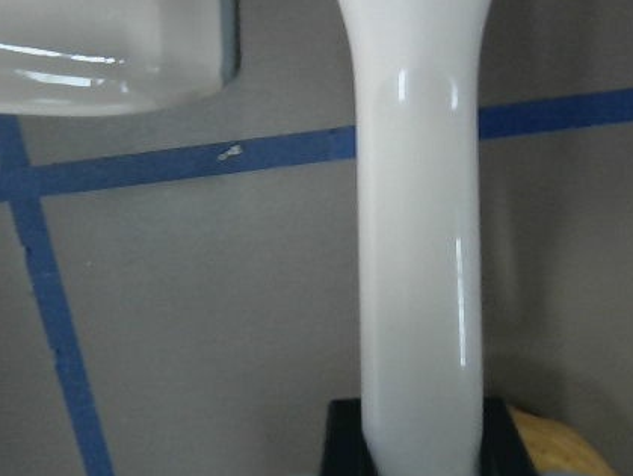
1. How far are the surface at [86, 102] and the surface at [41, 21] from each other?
2.7 cm
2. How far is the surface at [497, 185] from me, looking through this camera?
21.0 cm
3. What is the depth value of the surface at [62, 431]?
25.2 cm
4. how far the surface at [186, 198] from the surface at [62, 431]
9.7 cm
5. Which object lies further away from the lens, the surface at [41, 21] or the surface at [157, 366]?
The surface at [157, 366]
